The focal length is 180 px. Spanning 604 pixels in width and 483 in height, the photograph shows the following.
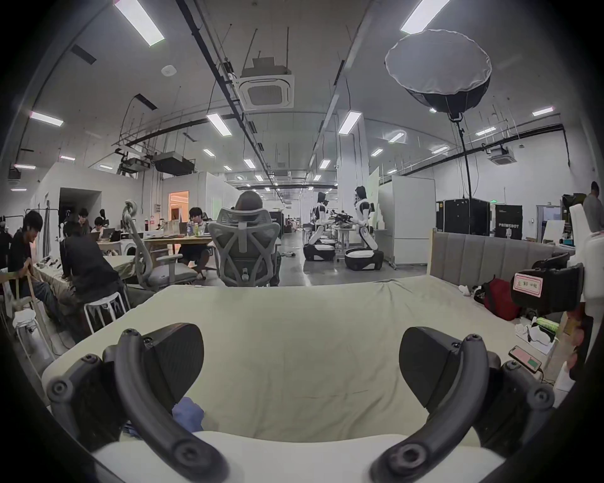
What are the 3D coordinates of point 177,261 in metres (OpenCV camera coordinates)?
(-1.860, 0.296, 2.255)

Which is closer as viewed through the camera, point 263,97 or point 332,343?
point 332,343

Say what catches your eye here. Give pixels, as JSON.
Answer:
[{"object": "white stool", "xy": [104, 304]}, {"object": "phone", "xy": [525, 358]}]

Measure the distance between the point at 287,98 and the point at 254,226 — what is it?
2.928m

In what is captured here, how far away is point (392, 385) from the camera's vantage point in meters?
0.330

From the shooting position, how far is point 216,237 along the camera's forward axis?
119.6 centimetres

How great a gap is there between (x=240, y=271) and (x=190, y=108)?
5841 mm

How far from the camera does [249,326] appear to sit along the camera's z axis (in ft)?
2.158

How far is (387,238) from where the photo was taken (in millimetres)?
3399

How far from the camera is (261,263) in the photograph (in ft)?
4.645

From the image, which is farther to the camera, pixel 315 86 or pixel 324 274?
pixel 315 86

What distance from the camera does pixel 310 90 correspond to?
4.181 meters

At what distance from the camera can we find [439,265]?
107.8 cm

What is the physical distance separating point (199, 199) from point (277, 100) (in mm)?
4966

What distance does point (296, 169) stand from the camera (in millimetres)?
8123

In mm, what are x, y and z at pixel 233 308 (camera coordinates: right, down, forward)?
(-344, 331, 812)

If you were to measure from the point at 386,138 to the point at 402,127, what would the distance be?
991mm

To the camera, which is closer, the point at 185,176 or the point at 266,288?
the point at 266,288
